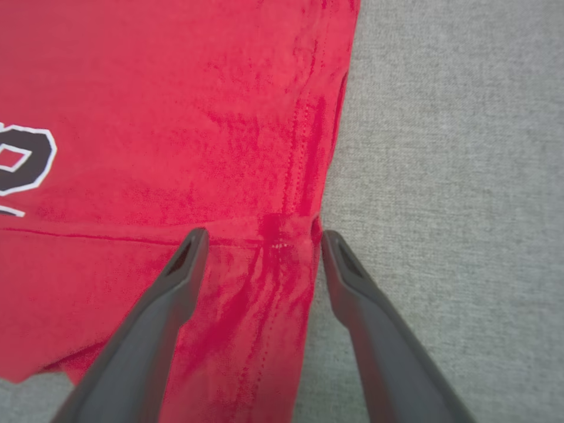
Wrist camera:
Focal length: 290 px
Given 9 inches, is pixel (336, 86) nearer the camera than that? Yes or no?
Yes
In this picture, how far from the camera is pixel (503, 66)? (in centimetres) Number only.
14.0
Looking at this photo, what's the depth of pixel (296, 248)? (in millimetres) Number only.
114
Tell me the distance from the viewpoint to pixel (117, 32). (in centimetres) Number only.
16.7
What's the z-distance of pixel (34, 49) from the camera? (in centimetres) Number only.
17.1
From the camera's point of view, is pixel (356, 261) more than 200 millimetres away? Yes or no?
No
